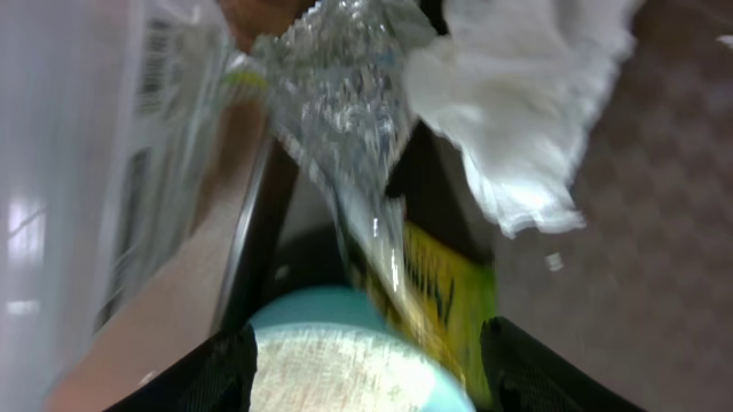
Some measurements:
Tell me the sideways offset of the crumpled tissue @ x=517, y=93 relative to the end effector.
Options: left 5.0 centimetres | right 5.0 centimetres
=> right 5.0 centimetres
What distance along the pointing axis separates the jaws from the yellow-green wrapper @ x=430, y=291?
Options: 1.9 centimetres | 3.0 centimetres
=> 3.0 centimetres
Up or down, going by the wrist camera, to point the end effector at the crumpled tissue @ x=517, y=93?
Options: down | up
=> up
The crumpled tissue @ x=517, y=93: how far in front of the fingers, along the direction the hand points?
Options: 11.8 centimetres | 5.8 centimetres
=> 5.8 centimetres
how far left-right is the yellow-green wrapper @ x=430, y=291 relative to the hand
Options: right 2.1 centimetres | left 2.1 centimetres
=> right 2.1 centimetres
